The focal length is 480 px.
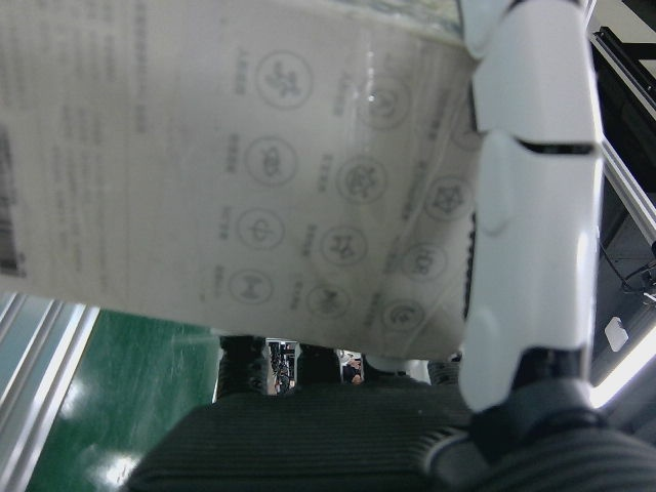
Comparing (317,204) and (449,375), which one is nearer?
(317,204)

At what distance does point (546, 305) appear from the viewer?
0.123 meters

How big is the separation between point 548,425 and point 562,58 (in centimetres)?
9.7

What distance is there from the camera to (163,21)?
0.160m

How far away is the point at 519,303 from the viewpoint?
0.126 m

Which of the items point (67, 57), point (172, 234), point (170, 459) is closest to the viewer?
point (170, 459)

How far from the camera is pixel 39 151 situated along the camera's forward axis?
0.181 meters

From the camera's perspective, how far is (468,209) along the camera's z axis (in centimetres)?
19.0

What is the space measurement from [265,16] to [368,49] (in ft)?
0.118

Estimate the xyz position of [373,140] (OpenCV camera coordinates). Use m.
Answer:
(0.016, -0.040, 0.177)

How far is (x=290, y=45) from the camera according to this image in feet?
0.536

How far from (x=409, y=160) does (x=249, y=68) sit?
67mm

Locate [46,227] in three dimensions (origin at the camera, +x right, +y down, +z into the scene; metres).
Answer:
(-0.118, -0.009, 0.199)

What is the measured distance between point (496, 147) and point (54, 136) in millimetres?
157

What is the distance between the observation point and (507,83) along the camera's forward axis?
134mm

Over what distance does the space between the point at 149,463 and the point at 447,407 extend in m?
0.103

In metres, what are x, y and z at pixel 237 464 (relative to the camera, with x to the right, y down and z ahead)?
(-0.027, 0.064, 0.141)

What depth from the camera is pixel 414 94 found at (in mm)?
169

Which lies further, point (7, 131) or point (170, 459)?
point (7, 131)

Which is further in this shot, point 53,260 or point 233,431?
point 53,260

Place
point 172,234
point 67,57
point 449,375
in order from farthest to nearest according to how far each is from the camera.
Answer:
point 449,375 → point 172,234 → point 67,57

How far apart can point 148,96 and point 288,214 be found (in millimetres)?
67

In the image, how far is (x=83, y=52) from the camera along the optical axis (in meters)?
0.164
